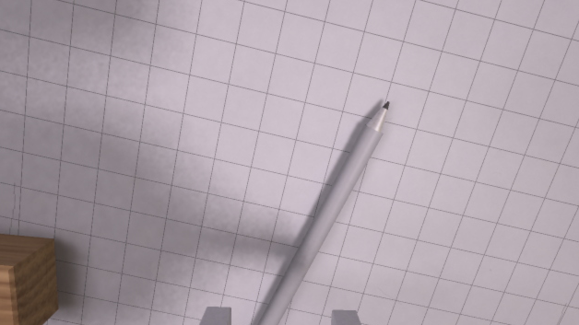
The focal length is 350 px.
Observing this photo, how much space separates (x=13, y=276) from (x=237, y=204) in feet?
0.265

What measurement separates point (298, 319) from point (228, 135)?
8.5 centimetres

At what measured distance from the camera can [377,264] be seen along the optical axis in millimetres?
146

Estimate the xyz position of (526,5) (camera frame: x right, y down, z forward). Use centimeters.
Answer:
(8.3, -5.4, 12.2)

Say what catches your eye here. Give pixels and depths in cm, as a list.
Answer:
- pen (324, 219): 13.3 cm

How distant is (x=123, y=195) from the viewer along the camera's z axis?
0.139m

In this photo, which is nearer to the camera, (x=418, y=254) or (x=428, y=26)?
(x=428, y=26)

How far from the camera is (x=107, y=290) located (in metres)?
0.150

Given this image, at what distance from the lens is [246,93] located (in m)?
0.130

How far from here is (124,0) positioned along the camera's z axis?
0.123m

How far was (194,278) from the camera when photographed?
14.8 centimetres

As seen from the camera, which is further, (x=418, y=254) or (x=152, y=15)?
(x=418, y=254)

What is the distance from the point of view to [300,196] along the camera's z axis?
0.139m

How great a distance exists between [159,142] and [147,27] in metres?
0.041

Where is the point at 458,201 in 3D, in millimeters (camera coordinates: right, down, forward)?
(67, 15, 139)

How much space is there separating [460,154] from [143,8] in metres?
0.128

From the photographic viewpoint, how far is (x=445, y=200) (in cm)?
13.9
